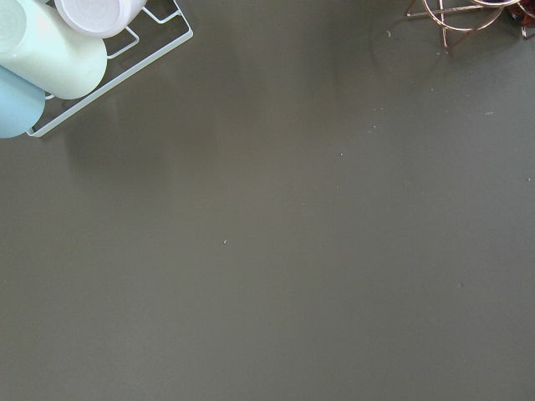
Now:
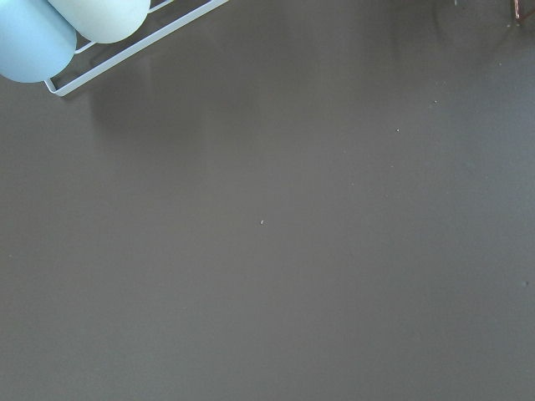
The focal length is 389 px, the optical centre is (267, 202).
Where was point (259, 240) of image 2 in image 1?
[224, 257]
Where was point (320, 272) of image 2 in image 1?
[279, 283]
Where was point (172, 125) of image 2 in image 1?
[140, 158]
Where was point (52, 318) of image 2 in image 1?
[46, 334]
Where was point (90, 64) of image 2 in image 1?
[63, 107]
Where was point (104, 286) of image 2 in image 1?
[90, 303]
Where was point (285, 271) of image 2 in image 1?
[248, 283]
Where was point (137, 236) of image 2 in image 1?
[116, 258]
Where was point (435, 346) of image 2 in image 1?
[381, 342]
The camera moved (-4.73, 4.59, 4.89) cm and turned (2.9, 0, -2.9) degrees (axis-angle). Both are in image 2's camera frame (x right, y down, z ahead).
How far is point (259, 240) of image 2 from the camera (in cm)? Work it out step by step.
Match in image 1: (224, 257)
Lens distortion: small
Corrected for the turn = (224, 257) rotated by (-2.9, 0, 2.9) degrees = (220, 275)
Shift in x = 220 - 259 = -39 px
Pixels from centre = 220 - 267 = -47 px
Depth = (focal length × move right - pixels from centre × move ahead) / shift = (389 × (-4.73) - (-47) × 4.89) / (-39) = (-1839.97 - (-229.83)) / (-39) = -1610.14 / (-39) = 41.3 cm
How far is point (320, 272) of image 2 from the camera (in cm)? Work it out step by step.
Match in image 1: (279, 283)
Lens distortion: small
Corrected for the turn = (279, 283) rotated by (-2.9, 0, 2.9) degrees = (274, 304)
Shift in x = 274 - 320 = -46 px
Pixels from centre = 274 - 267 = 7 px
Depth = (focal length × move right - pixels from centre × move ahead) / shift = (389 × (-4.73) - 7 × 4.89) / (-46) = (-1839.97 - 34.23) / (-46) = -1874.2 / (-46) = 40.7 cm
